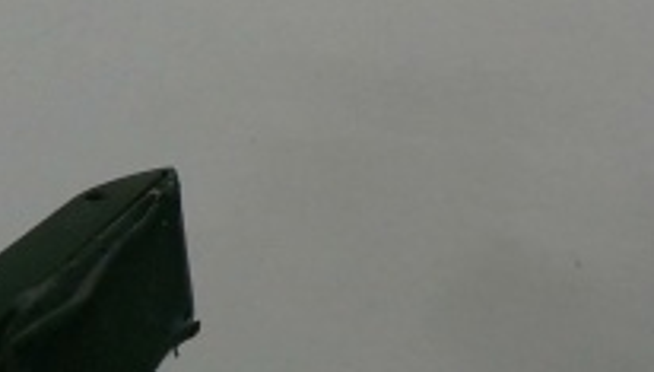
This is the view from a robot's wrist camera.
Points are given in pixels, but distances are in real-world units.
distance pixel (604, 36) and pixel (119, 30)
The distance is about 14.4 cm.
Tell me which of pixel (560, 205) and pixel (119, 30) sits nearer to the lens.
It looks like pixel (560, 205) is nearer.
From where this photo was taken, how far away is pixel (382, 236)?
16.7 cm, roughly.
Distance from camera: which is greater, pixel (265, 335) or pixel (604, 36)?
Pixel (604, 36), it's more distant.
Estimate the real-world distance between pixel (382, 236) and pixel (560, 205).
roughly 4.4 cm
Estimate how far from the lens pixel (379, 71) is.
Approximately 19.4 cm.
